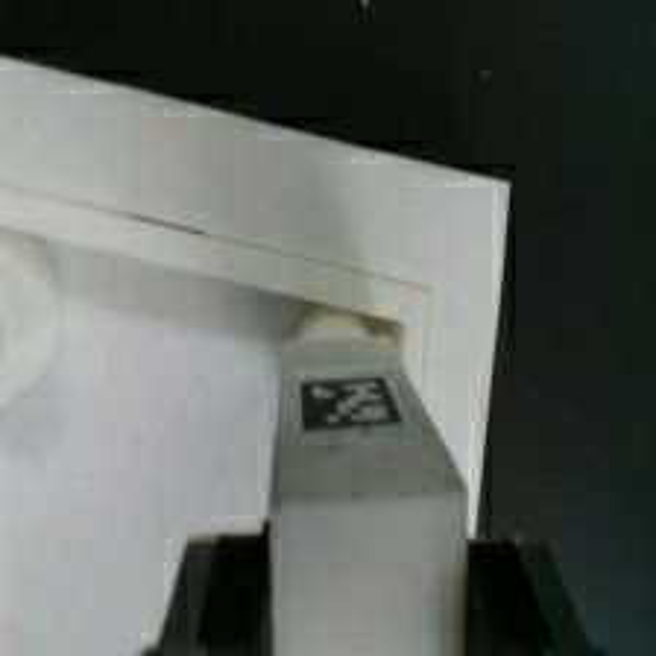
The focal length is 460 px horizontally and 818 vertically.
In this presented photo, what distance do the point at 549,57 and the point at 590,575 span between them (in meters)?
0.110

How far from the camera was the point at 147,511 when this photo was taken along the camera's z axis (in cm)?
17.2

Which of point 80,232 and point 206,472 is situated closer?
point 80,232

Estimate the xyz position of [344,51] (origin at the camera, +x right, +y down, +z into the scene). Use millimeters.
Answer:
(4, -53, 160)

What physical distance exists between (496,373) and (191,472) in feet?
0.375

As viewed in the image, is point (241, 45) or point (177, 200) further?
point (241, 45)

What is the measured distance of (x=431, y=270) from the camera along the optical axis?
139 millimetres

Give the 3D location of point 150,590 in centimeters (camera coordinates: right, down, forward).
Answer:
(-6.8, 5.7, 17.5)

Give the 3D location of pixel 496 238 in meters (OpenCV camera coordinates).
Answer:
(0.049, -0.014, 0.138)

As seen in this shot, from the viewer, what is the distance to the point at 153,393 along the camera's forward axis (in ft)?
0.552

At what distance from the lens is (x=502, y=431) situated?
17.2 cm

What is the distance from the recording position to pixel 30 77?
13.3 cm

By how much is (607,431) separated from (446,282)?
0.082m

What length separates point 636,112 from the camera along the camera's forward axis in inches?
6.41

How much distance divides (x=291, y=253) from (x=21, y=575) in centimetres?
12.8

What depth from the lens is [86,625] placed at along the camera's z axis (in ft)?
0.576

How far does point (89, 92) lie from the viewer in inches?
5.23

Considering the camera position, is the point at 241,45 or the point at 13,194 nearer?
the point at 13,194

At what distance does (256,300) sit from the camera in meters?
0.166

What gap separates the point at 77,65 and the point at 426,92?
0.120 m

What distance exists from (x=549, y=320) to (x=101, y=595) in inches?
6.92
